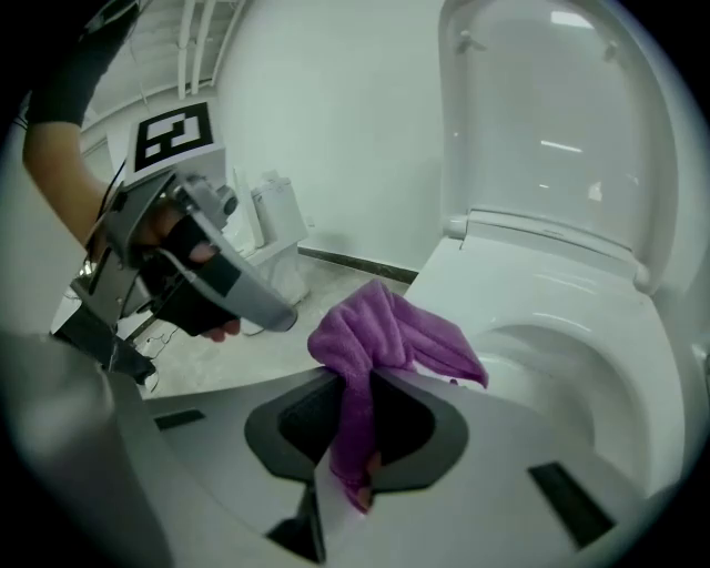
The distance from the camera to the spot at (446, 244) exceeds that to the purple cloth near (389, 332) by 135 mm.
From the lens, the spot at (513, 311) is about 137 mm away.
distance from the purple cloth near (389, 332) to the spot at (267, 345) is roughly 876 mm
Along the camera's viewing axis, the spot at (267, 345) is 781 mm out.
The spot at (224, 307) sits 87 mm from the camera.
